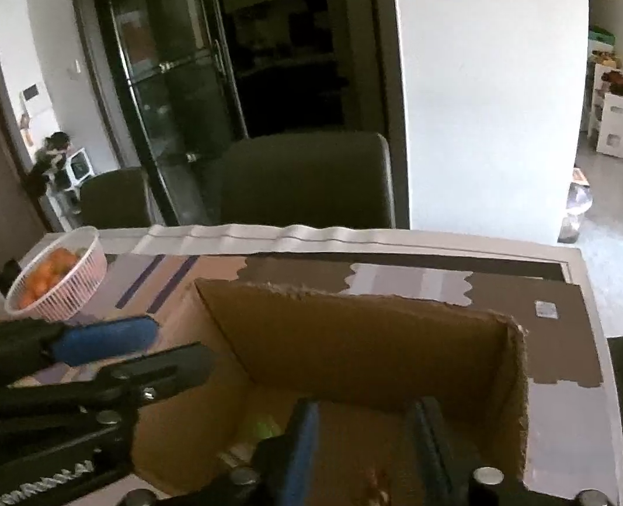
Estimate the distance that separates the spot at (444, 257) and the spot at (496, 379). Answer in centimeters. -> 28.4
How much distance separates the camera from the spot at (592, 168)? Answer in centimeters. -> 217.4
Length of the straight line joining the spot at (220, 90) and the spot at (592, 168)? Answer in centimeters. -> 268.5
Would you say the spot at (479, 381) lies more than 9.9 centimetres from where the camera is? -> Yes
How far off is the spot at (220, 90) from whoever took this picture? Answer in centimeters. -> 148.1
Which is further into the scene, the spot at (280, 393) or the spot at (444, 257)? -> spot at (444, 257)
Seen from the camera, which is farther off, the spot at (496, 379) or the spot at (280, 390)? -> spot at (280, 390)
